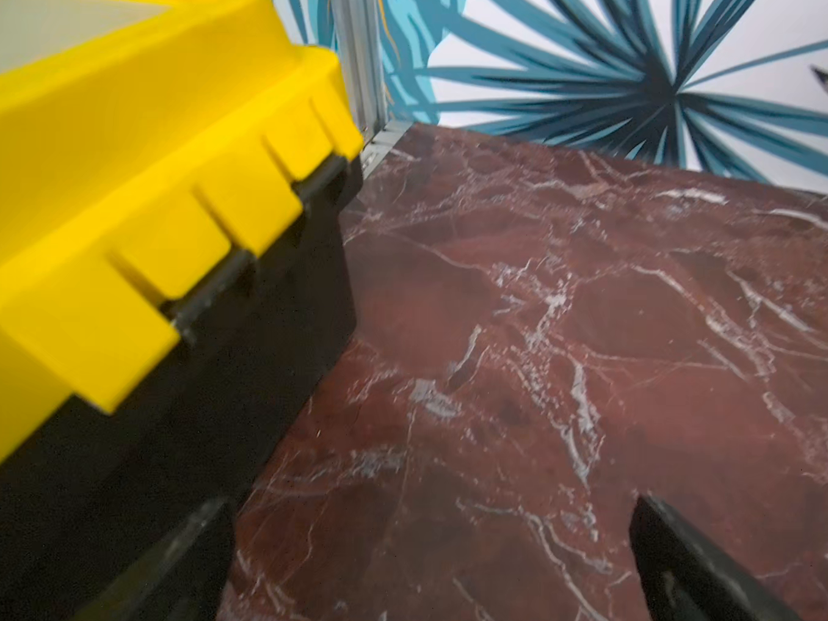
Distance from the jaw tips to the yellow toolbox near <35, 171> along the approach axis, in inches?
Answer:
Something like 1 in.
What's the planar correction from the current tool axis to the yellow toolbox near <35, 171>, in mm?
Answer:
Go 85 mm left and 68 mm up.
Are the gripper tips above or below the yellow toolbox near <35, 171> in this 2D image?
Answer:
In the 2D image, the gripper tips are below the yellow toolbox near <35, 171>.
